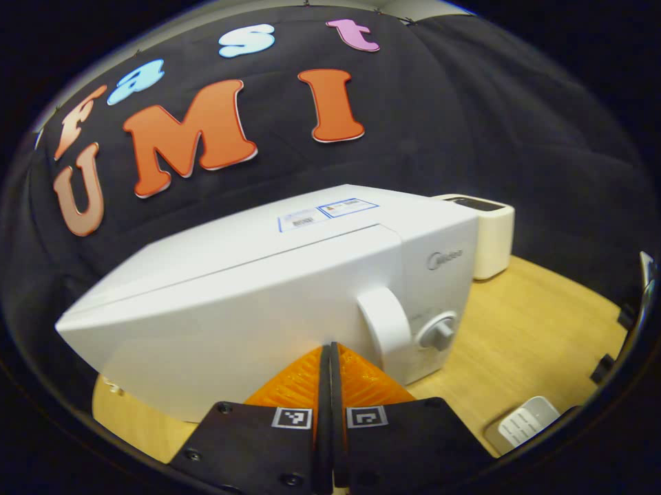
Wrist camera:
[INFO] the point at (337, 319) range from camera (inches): 4.7
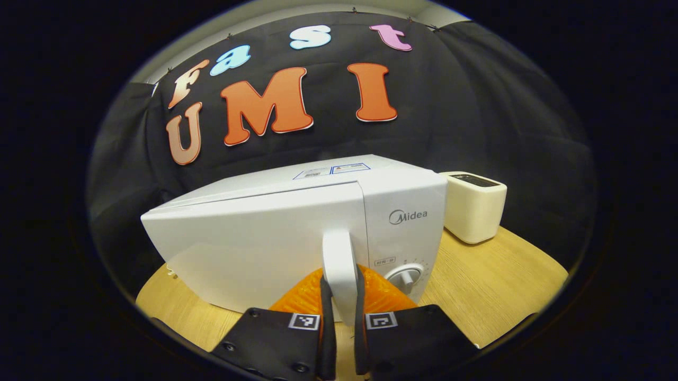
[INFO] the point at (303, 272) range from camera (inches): 5.1
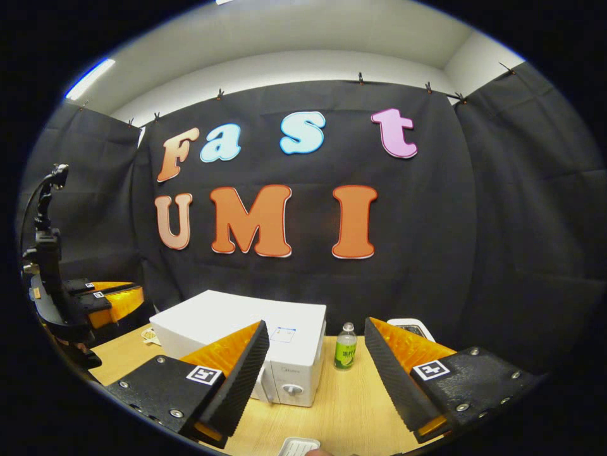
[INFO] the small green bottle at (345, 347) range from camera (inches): 18.2
